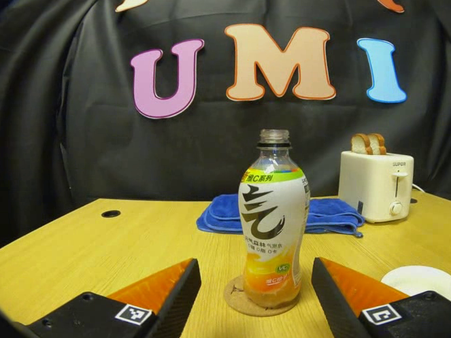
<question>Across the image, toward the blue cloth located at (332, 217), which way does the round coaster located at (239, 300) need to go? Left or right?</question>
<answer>right</answer>
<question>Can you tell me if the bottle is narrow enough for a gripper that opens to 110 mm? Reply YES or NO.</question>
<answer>YES</answer>
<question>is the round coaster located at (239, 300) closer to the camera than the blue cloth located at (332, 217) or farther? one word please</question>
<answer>closer</answer>
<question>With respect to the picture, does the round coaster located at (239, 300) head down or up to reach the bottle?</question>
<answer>up</answer>
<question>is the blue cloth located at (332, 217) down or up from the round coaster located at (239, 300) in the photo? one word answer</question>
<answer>up</answer>
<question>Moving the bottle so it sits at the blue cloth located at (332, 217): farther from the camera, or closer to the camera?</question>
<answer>farther</answer>
